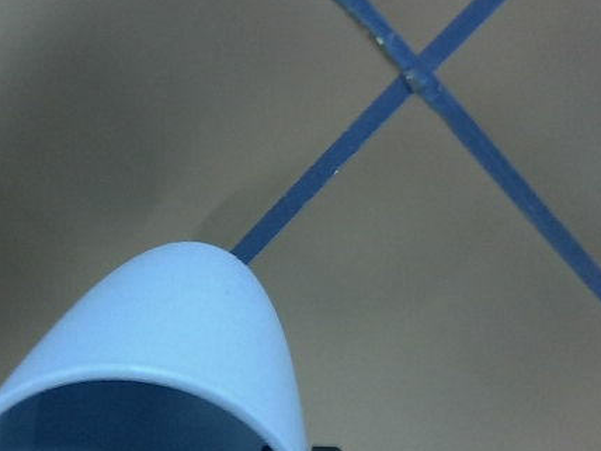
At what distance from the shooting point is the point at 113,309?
15.4cm

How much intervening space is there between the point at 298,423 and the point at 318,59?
164 millimetres

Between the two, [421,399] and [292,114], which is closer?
[292,114]

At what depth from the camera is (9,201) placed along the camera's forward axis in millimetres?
253

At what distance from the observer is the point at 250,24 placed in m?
0.260

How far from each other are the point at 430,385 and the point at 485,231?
3.09 inches

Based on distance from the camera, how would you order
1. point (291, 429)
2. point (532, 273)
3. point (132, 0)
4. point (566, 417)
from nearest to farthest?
point (291, 429), point (132, 0), point (532, 273), point (566, 417)

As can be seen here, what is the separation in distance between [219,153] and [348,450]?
0.513ft

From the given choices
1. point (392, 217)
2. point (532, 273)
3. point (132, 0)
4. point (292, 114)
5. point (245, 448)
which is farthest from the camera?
point (532, 273)

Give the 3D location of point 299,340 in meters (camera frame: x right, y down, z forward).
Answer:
(0.000, 0.053, 0.295)

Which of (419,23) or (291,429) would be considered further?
(419,23)

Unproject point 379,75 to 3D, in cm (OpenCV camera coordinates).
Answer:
(3.3, -6.3, 27.7)

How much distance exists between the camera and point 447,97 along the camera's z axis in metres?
0.286

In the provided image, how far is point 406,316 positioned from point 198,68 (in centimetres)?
14.5

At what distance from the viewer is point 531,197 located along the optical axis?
1.003 ft

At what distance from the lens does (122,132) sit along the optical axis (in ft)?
0.844

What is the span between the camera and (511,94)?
0.292 m

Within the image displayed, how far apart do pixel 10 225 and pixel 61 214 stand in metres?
0.020

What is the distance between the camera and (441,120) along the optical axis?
0.288 m

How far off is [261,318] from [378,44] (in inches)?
5.50

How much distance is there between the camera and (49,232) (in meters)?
0.259

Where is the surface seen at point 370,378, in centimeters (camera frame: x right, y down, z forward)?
(3.3, 7.2, 30.7)
